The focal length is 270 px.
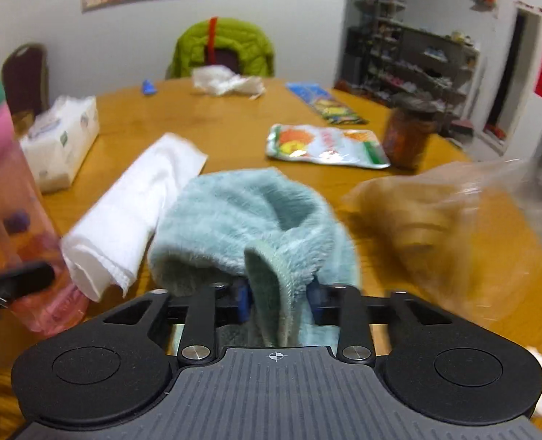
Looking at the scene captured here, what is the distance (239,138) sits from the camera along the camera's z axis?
0.362 m

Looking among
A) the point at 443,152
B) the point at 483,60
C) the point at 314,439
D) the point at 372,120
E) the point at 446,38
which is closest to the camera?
the point at 314,439

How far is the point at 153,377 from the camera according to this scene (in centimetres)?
4.7

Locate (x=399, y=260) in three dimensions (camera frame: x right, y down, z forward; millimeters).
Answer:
(110, 35, 215)

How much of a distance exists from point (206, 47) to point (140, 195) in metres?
1.230

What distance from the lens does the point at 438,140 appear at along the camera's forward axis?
42.7 centimetres

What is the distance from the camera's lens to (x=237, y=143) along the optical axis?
0.350 meters

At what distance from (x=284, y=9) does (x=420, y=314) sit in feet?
5.411

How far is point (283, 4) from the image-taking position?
116.8 centimetres

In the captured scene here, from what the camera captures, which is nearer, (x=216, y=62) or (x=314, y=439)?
(x=314, y=439)

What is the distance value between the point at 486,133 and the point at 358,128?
256.3 centimetres

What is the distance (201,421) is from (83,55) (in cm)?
168.8

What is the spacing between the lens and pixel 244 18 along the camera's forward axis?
1180 mm

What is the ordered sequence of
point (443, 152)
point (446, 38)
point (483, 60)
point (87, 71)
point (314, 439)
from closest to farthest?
1. point (314, 439)
2. point (443, 152)
3. point (87, 71)
4. point (483, 60)
5. point (446, 38)

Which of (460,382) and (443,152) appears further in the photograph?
(443,152)

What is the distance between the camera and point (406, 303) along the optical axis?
77 mm

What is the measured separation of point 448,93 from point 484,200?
107.88 inches

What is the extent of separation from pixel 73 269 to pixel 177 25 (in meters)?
1.476

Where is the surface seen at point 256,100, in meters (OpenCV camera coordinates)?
(-0.030, -0.227, 0.485)

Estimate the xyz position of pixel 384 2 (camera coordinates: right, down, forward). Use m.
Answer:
(1.426, -2.786, 2.411)

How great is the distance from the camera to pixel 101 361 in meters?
0.048

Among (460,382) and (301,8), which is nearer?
(460,382)

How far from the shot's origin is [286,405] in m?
0.043
